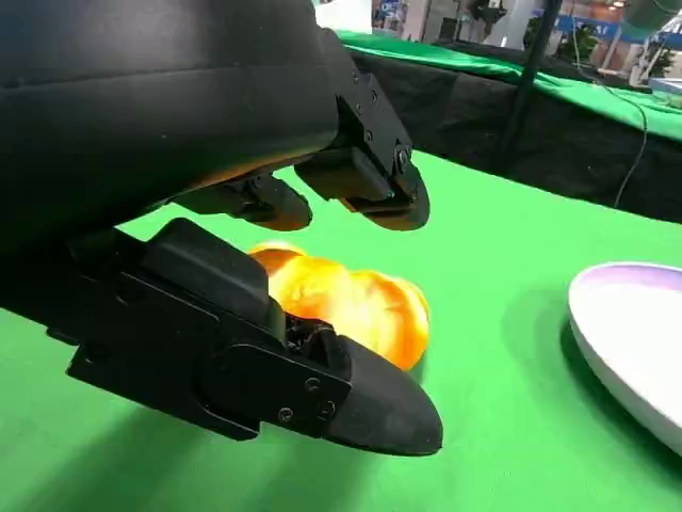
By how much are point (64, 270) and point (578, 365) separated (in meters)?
0.247

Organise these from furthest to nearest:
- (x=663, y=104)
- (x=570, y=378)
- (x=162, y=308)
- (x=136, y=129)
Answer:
(x=663, y=104) → (x=570, y=378) → (x=162, y=308) → (x=136, y=129)

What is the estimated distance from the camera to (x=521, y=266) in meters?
0.334

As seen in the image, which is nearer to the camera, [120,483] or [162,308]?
[162,308]

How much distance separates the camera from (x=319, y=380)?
8.8 centimetres

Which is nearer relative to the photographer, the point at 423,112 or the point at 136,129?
the point at 136,129

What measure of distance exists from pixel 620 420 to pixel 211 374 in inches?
8.03

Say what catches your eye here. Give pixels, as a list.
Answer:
- bread [346,303]

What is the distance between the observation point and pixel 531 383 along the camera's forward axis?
0.701ft

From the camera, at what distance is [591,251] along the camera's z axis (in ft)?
1.256

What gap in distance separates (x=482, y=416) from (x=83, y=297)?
17.2cm

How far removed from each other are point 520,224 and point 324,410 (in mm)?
378

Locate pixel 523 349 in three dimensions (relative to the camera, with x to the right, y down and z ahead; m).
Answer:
(0.101, 0.052, 0.239)

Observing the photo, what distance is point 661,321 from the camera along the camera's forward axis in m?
0.269

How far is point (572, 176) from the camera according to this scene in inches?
32.59

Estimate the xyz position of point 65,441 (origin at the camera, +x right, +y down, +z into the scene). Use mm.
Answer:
(-102, 67, 150)

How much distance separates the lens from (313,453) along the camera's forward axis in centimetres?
16.0

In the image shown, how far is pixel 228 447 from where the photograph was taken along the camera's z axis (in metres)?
0.157
